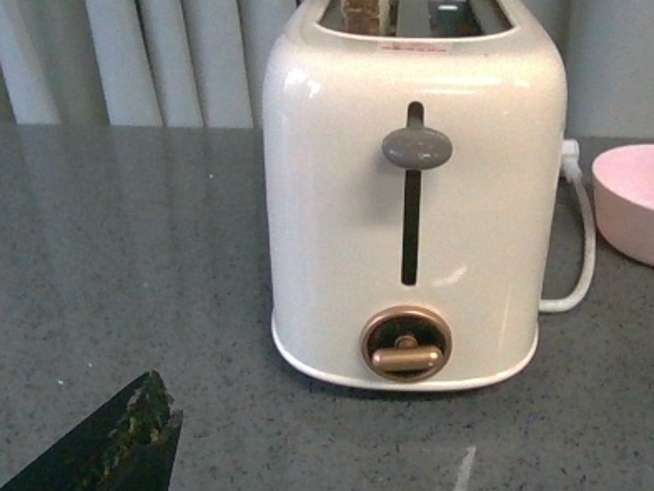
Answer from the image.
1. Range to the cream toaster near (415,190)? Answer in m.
That's 0.250 m.
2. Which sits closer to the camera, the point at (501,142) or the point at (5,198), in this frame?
The point at (501,142) is closer.
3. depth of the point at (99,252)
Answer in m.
Around 0.451 m.
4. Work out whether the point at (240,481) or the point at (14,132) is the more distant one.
The point at (14,132) is deeper.
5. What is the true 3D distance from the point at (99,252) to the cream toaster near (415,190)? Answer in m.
That's roughly 0.274 m.
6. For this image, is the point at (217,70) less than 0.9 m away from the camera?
yes
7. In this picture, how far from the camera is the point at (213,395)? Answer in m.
Looks like 0.325 m.
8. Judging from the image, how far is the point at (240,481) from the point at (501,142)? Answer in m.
They're about 0.174 m apart.
